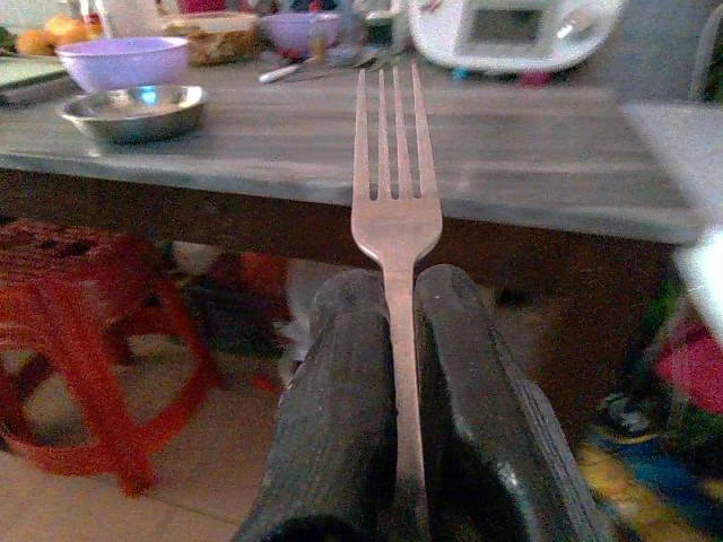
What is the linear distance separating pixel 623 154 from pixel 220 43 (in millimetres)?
667

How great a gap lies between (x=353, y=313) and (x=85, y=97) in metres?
0.52

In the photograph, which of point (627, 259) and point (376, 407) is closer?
point (376, 407)

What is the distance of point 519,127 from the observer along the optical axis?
1.445ft

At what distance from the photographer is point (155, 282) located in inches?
34.08

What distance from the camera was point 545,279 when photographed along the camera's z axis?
1.128ft

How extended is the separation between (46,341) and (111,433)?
8.03 inches

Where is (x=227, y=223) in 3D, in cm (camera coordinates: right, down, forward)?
(-11.8, -3.8, 40.0)

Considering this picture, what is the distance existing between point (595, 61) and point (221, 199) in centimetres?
58.8

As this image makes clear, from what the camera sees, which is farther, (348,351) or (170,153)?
(170,153)

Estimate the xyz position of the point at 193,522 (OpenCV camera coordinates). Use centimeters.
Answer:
(-31.4, 47.8, 84.4)

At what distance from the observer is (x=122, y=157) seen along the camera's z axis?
392 millimetres

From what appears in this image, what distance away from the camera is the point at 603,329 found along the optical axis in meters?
0.35

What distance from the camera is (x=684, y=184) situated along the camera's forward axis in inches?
12.47

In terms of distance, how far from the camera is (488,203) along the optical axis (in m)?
0.31

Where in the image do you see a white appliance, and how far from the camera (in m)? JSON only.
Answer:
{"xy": [508, 27], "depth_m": 0.601}

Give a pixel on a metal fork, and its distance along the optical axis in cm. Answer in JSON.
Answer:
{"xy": [395, 226], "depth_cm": 12.0}

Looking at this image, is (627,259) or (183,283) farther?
(183,283)

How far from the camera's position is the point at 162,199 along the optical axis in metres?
0.40
